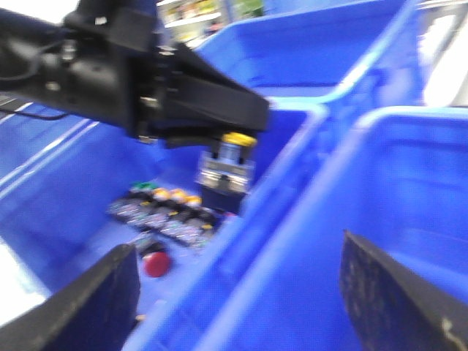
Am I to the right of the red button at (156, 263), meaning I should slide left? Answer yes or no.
Yes.
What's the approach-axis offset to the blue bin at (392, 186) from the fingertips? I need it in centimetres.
Around 22.7 centimetres.
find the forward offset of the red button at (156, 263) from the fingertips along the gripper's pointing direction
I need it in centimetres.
Around 31.8 centimetres.
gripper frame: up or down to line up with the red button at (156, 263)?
Down.
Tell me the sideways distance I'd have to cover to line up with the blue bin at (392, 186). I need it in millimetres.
Right: 157 millimetres.
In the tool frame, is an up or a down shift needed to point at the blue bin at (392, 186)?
Down.
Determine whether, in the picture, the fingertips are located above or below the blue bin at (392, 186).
Below.
